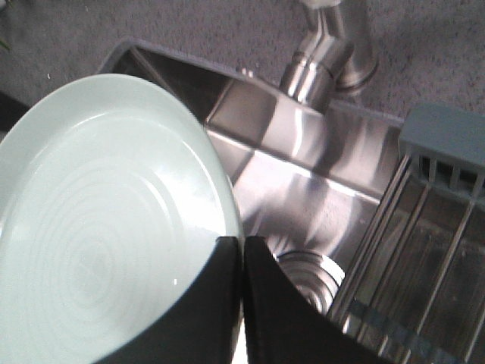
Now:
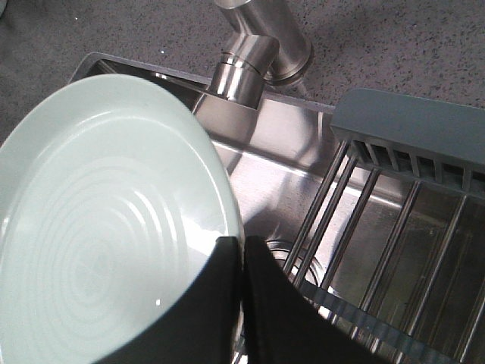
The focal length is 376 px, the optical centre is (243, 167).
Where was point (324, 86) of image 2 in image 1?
[391, 97]
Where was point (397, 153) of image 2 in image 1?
[461, 173]
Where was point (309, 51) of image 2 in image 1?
[376, 60]
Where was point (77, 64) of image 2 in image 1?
[110, 49]
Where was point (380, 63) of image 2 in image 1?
[453, 78]
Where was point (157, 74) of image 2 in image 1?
[200, 67]
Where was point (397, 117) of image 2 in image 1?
[472, 135]
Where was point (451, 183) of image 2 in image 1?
out of view
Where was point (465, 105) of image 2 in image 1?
out of view
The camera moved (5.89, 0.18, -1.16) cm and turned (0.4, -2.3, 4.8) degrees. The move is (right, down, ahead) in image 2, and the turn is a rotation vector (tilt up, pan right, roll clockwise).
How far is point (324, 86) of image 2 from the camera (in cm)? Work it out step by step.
In image 1: (391, 97)
Lens distortion: small
Corrected for the turn = (391, 97) rotated by (-0.4, 2.3, -4.8) degrees = (402, 86)
Disparity in x = 402 - 324 = 78 px
Pixels from centre = 402 - 243 = 159 px
Depth = (focal length * move right - pixels from centre * move ahead) / disparity = (376 * 5.89 - 159 * (-1.16)) / 78 = (2214.64 - (-184.44)) / 78 = 2399.08 / 78 = 30.8 cm
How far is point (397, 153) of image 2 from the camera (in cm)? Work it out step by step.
In image 1: (461, 173)
Lens distortion: small
Corrected for the turn = (461, 173) rotated by (-0.4, 2.3, -4.8) degrees = (481, 156)
Disparity in x = 481 - 397 = 84 px
Pixels from centre = 481 - 243 = 238 px
Depth = (focal length * move right - pixels from centre * move ahead) / disparity = (376 * 5.89 - 238 * (-1.16)) / 84 = (2214.64 - (-276.08)) / 84 = 2490.72 / 84 = 29.7 cm
